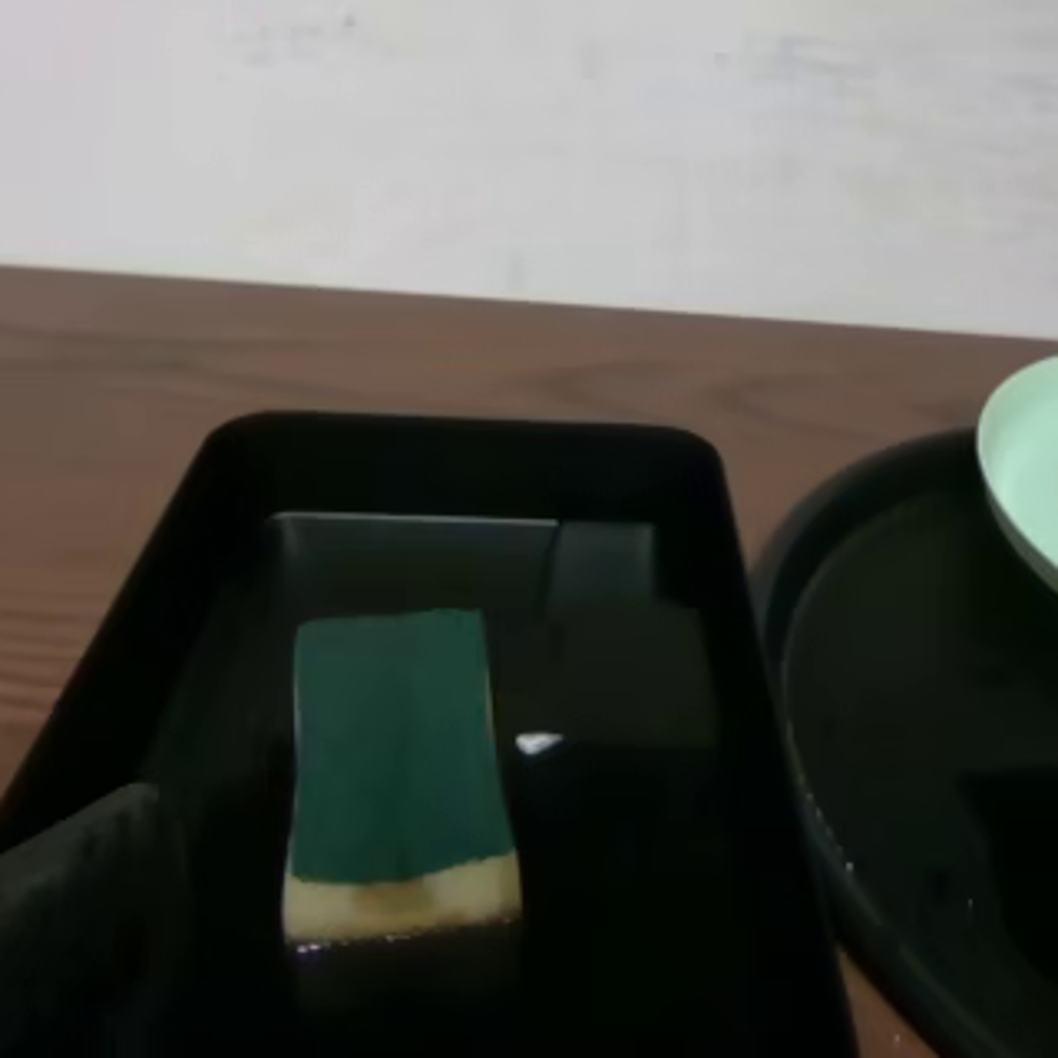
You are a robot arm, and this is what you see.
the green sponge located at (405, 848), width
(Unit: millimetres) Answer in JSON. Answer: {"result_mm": 50}
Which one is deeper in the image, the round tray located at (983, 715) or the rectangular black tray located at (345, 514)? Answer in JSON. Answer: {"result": "rectangular black tray"}
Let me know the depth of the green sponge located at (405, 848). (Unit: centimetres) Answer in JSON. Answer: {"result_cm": 25.4}
